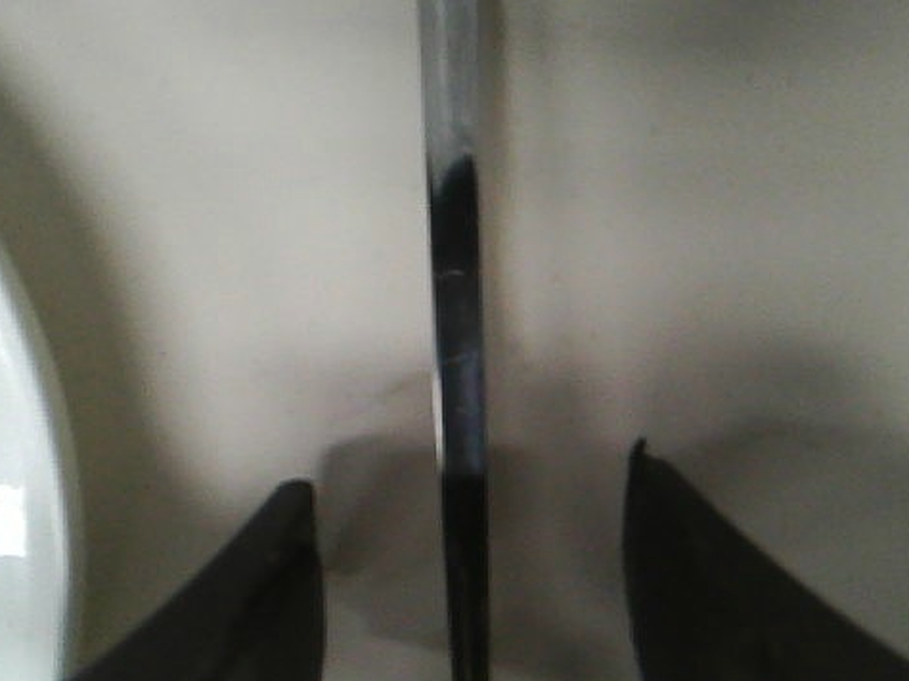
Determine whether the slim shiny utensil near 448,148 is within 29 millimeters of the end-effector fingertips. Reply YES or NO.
NO.

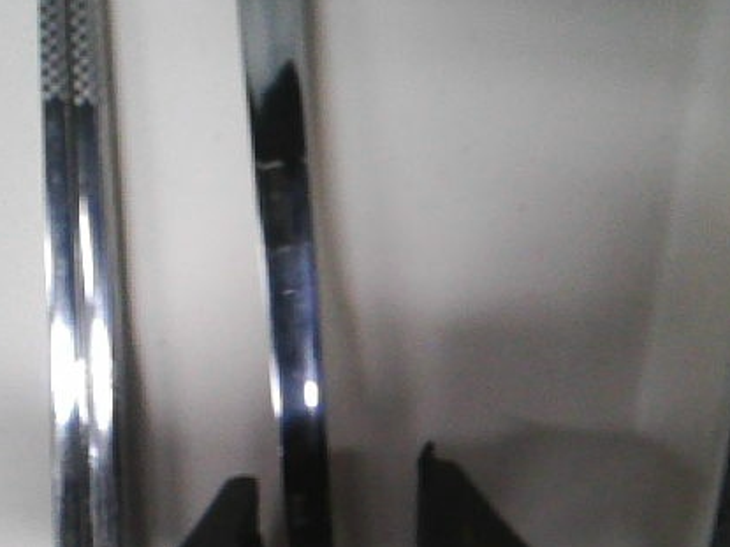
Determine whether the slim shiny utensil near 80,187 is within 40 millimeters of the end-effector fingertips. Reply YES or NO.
NO.

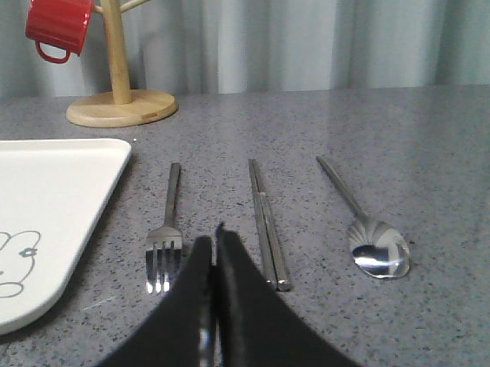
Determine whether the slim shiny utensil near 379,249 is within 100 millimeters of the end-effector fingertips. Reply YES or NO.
NO.

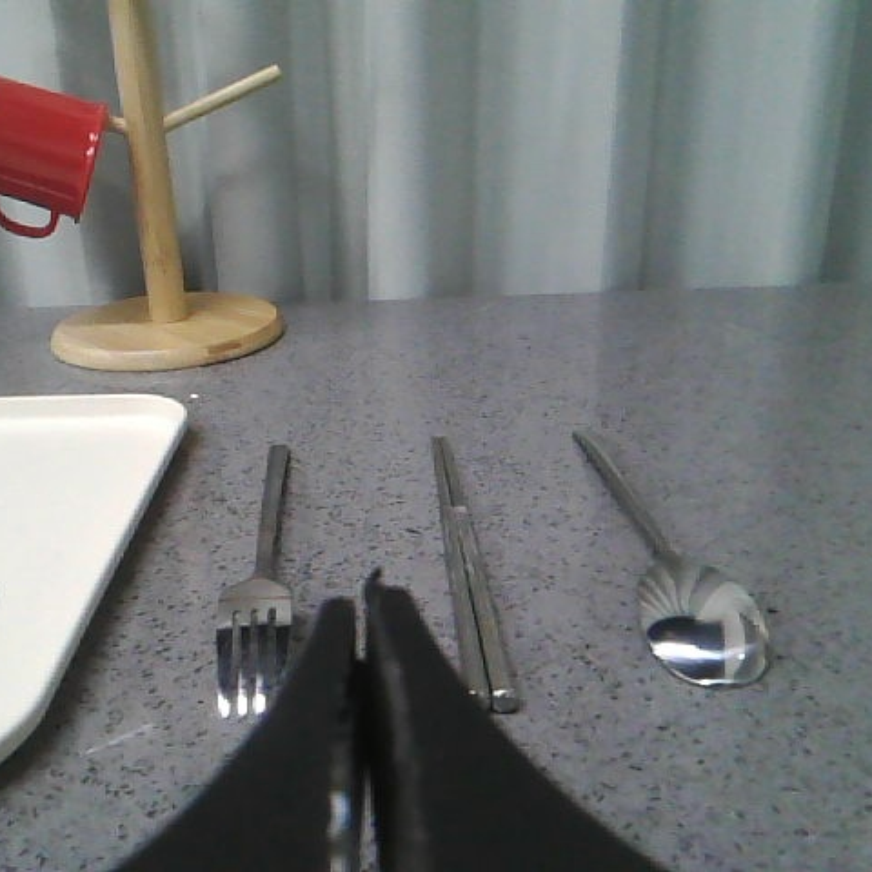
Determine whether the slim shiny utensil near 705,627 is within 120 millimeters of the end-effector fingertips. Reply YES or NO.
NO.

